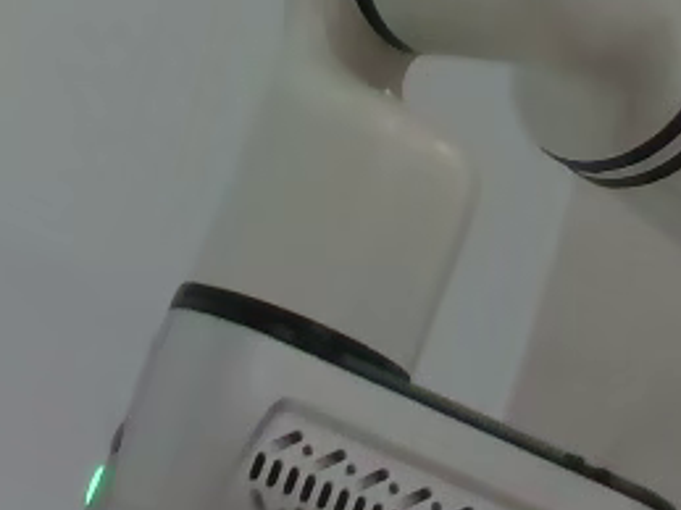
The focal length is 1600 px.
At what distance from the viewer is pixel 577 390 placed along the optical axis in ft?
6.364

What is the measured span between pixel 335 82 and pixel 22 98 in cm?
56.4

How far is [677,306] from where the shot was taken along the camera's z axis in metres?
1.935

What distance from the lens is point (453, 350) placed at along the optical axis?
0.975m

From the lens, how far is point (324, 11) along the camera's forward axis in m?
0.473

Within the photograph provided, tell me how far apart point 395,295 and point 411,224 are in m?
0.021

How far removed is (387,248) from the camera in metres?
0.455

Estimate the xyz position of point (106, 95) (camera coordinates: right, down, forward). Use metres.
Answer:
(-0.146, -0.099, 0.991)

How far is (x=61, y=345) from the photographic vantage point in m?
0.977

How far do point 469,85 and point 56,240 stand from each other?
0.272 metres

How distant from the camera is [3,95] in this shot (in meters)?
0.993

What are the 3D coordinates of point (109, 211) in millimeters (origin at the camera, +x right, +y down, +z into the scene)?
(-143, -27, 984)

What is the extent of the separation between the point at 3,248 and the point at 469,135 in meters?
0.296

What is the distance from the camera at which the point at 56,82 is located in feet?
3.257

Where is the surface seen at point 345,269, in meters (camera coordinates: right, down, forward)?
(0.001, 0.004, 0.449)

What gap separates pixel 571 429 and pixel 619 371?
0.088 meters

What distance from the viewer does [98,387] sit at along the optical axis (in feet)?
3.195
